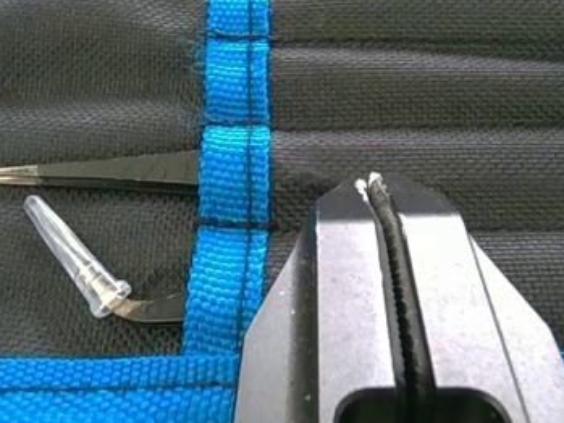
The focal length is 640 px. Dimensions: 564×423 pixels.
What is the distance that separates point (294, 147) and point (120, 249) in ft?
0.110

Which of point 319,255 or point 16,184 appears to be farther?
point 16,184

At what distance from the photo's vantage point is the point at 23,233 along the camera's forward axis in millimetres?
109

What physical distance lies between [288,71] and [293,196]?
0.025 metres

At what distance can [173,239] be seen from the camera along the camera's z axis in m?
0.106

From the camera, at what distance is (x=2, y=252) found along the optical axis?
0.107m

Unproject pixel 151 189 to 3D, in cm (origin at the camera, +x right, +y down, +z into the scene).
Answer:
(-2.3, -0.4, 11.1)

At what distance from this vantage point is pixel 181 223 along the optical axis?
0.352ft

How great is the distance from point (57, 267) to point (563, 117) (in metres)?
0.091

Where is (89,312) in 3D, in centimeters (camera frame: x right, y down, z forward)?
(-3.0, 1.6, 10.3)

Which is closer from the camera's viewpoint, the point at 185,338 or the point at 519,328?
the point at 519,328

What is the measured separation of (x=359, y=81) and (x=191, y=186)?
0.117 ft

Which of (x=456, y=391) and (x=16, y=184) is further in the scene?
(x=16, y=184)

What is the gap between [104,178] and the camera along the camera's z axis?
0.365 feet

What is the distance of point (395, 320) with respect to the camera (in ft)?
0.216

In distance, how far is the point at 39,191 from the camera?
0.112 meters

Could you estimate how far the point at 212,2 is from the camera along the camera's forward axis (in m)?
0.122

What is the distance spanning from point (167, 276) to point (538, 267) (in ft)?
0.193

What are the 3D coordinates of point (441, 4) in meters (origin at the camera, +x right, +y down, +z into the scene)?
(0.031, -0.040, 0.118)

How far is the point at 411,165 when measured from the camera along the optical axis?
0.108 metres
